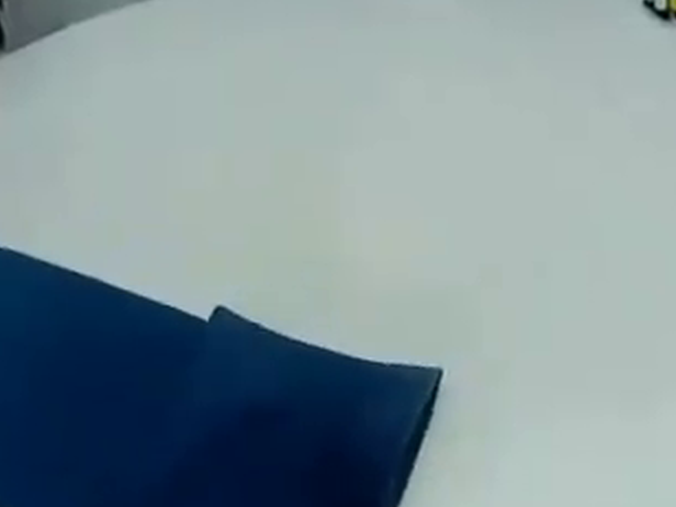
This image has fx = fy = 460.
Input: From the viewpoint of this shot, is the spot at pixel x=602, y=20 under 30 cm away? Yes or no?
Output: No.
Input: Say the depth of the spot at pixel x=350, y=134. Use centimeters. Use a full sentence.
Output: Along the camera's viewing axis, the spot at pixel x=350, y=134 is 27.5 cm out.
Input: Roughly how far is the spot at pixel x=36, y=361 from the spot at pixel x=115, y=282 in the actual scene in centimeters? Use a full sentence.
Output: Measured in 3D, the distance from the spot at pixel x=36, y=361 to the spot at pixel x=115, y=282 is 5.4 cm.
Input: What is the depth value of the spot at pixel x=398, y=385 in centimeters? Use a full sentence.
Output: From the viewpoint of this photo, the spot at pixel x=398, y=385 is 14.5 cm away.
